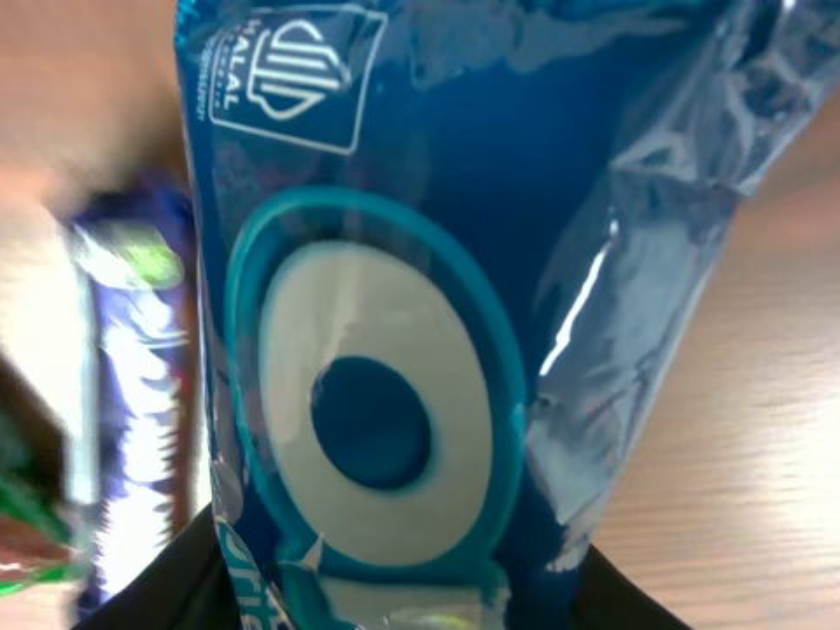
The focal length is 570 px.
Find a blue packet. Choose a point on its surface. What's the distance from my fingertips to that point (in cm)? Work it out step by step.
Where the fingertips would meet: at (370, 521), depth ≈ 9.5 cm
Blue packet: at (133, 254), depth ≈ 13.4 cm
Forward = object depth − fingertip depth = 13.4 − 9.5 = 3.9 cm
Right of the fingertips ≈ -5.6 cm
Down from the fingertips ≈ -4.9 cm
Straight-line distance = √(forward² + right² + down²) = √(3.9² + (-5.6)² + (-4.9)²) = 8.4 cm
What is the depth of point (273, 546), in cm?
6.1
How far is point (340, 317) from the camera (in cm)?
5.8
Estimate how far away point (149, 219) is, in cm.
13.4
